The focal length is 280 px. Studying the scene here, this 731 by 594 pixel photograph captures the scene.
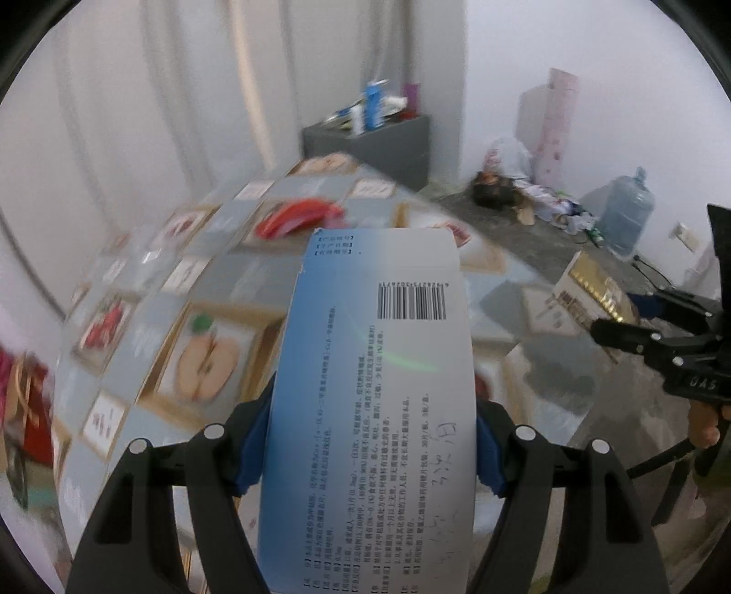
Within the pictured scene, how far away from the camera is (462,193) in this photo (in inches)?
51.95

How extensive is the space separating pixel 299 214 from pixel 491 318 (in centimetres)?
25.3

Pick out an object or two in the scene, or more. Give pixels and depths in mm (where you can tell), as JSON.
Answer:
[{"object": "long blue-and-white carton", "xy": [375, 389], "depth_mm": 92}, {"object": "gold pack", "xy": [590, 297], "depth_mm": 146}, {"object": "fruit-pattern cloth", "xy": [137, 329], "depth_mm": 251}, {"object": "water jug", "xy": [626, 220]}, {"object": "red plastic wrapper", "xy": [295, 217], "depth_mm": 333}]

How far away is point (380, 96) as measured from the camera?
2.709 ft

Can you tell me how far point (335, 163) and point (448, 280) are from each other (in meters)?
0.47

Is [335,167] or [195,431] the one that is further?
[335,167]

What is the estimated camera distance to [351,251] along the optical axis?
132 millimetres

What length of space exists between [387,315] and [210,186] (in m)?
1.18

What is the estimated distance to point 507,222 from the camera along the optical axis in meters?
1.14

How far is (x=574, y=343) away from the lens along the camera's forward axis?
0.20 metres

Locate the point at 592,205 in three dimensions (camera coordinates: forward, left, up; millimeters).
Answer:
(1125, -1282, 582)

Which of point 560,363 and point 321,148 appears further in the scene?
point 321,148

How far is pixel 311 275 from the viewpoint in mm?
125

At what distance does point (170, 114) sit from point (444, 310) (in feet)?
3.86

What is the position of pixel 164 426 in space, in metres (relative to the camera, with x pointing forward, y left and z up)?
(0.179, 0.170, -0.100)

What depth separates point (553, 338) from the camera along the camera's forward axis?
0.21 m

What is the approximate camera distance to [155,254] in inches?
13.69

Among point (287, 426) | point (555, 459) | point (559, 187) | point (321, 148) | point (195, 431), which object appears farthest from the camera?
point (559, 187)
